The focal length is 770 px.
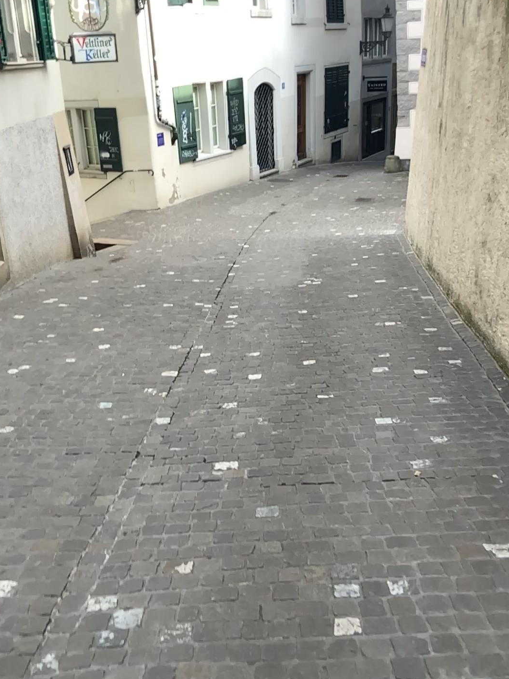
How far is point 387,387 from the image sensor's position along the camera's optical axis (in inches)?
193

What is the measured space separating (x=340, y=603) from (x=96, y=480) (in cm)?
162

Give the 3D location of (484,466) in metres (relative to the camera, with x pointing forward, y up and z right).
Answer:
(3.66, -0.60, 1.09)

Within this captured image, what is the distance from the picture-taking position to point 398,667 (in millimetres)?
2250

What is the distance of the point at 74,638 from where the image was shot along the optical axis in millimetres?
2520

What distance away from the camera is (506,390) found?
4.74 meters

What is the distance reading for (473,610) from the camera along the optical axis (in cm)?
250

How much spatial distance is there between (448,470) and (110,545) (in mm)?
1609

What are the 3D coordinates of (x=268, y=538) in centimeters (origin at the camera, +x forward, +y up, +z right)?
(310, -80, 6)

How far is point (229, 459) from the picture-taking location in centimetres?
396

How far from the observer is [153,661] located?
237cm

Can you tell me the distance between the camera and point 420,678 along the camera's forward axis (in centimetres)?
220

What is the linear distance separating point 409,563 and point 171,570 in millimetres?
886

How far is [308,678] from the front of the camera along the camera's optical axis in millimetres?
2237

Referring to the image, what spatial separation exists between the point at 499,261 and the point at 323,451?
1861 mm

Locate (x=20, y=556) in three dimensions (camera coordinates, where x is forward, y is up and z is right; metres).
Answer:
(3.08, -0.87, -0.94)
